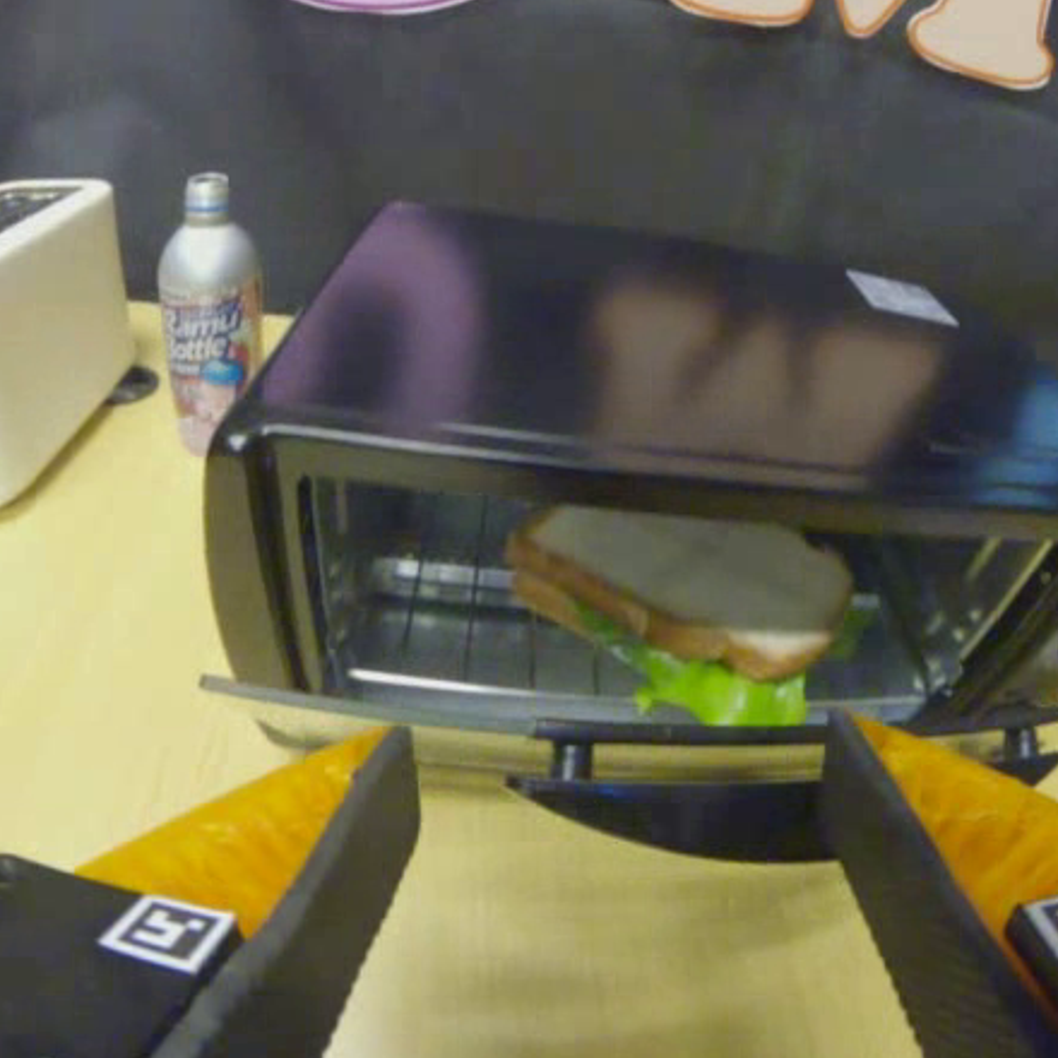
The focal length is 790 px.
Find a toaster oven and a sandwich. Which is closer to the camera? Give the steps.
Toaster oven: pixel (532, 366), depth ~ 22.7 cm
Sandwich: pixel (703, 595), depth ~ 26.3 cm
Compare the depths: 22.7 < 26.3
Answer: toaster oven
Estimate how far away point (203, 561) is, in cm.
36.4
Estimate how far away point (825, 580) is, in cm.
28.1
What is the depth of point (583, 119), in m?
0.574
